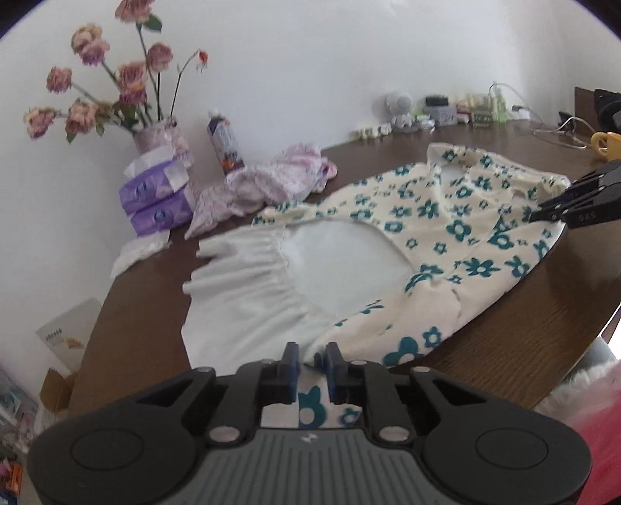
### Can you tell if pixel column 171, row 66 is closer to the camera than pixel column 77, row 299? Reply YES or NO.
YES

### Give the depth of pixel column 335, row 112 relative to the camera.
about 76.3 centimeters

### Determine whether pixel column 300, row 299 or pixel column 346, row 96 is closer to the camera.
pixel column 300, row 299

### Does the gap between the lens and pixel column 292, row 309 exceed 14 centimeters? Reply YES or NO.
YES

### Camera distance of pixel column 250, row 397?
about 7.6 centimeters

